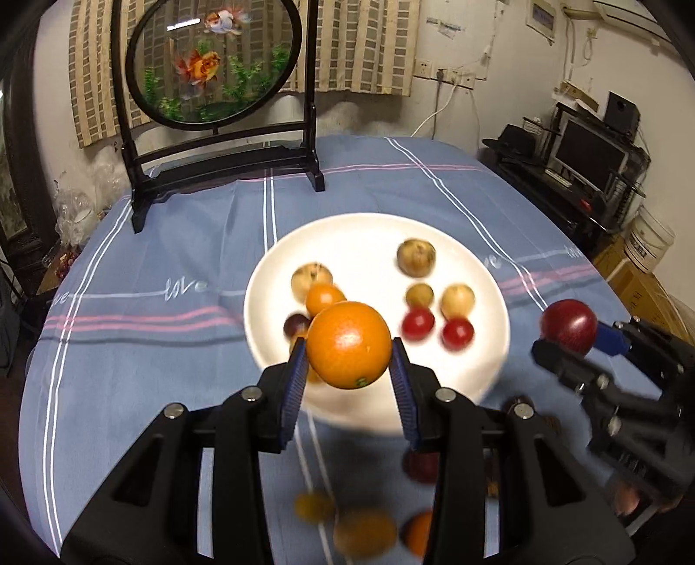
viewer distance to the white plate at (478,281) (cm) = 27
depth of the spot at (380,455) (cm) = 17
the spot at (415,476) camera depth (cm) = 15
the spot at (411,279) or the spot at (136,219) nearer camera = spot at (411,279)
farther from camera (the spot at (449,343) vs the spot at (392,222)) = spot at (392,222)
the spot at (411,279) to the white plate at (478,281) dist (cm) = 8
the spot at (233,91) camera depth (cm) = 33
